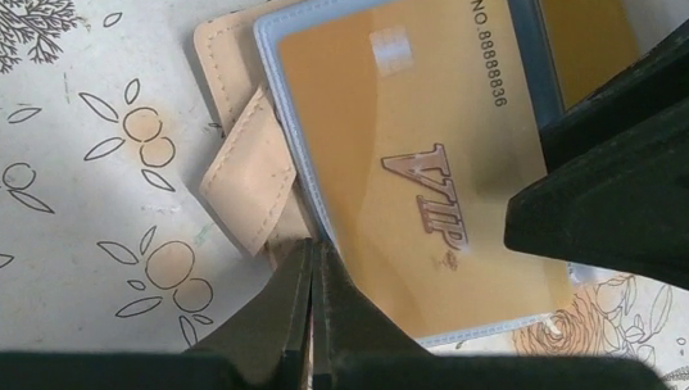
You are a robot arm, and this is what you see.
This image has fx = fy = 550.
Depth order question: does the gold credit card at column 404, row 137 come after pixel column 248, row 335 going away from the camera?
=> yes
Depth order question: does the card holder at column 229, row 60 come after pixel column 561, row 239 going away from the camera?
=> yes
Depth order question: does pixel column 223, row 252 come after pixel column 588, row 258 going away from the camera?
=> yes
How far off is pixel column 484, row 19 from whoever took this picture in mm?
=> Along the camera's viewing axis, pixel column 484, row 19 is 129 mm out.
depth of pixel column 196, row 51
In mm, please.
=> The depth at pixel column 196, row 51 is 145 mm.
